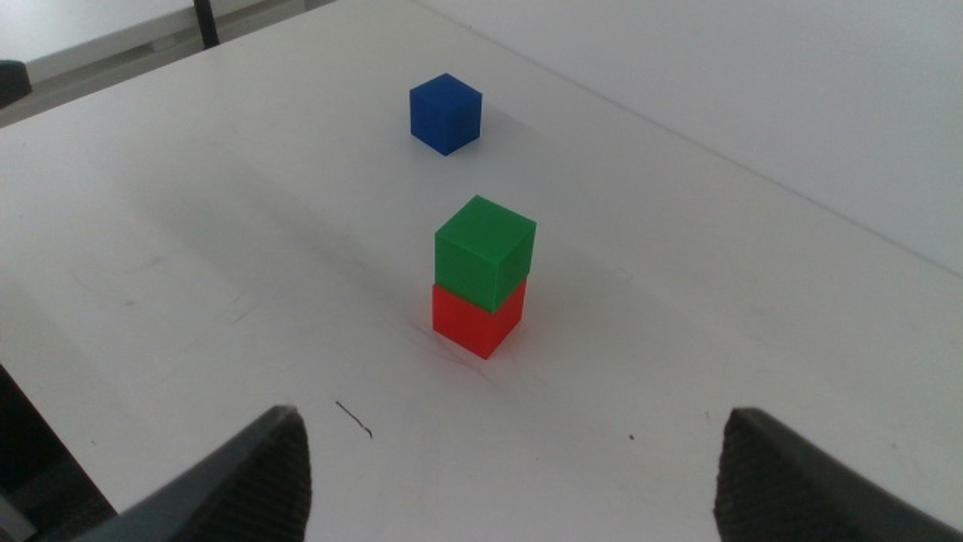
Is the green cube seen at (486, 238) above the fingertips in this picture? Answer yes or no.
Yes.
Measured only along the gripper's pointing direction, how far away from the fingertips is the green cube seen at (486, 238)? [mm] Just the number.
331
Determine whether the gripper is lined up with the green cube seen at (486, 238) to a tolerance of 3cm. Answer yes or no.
No.
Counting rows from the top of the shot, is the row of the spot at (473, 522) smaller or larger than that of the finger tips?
Larger.
